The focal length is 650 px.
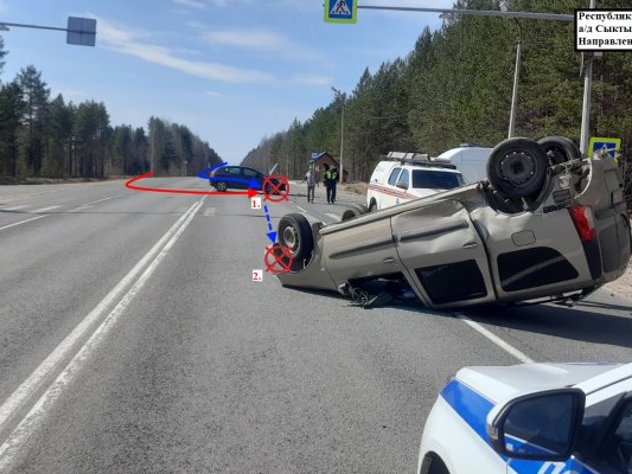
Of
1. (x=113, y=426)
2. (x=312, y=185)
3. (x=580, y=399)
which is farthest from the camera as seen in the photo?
(x=312, y=185)

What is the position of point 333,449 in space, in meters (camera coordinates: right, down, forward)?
(0.12, 1.40, 4.30)

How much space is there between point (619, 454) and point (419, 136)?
63.2 meters

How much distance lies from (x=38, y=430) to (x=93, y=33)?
57.8ft

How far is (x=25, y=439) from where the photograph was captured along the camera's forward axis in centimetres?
432

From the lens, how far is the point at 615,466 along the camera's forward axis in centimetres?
196

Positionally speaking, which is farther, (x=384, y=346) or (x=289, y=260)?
(x=289, y=260)

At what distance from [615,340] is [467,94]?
47.2 meters

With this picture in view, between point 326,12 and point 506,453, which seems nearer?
point 506,453

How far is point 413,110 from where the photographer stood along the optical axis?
225 ft

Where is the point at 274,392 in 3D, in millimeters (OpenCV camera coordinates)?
(-343, 1287, 5393)

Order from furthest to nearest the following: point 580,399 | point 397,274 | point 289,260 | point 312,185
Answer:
point 312,185, point 289,260, point 397,274, point 580,399

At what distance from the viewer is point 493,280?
769 centimetres

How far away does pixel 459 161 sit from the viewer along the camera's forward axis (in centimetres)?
2664

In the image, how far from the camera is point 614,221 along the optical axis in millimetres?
7482

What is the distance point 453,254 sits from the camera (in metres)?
7.76

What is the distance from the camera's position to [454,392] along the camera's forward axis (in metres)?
2.78

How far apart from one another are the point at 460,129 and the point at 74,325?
4546cm

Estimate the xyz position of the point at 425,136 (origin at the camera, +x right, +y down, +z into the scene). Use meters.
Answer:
(10.13, -9.31, 60.97)

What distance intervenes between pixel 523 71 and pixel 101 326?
123 feet

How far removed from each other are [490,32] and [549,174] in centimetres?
4069

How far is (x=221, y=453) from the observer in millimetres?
4213

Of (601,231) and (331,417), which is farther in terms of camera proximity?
(601,231)
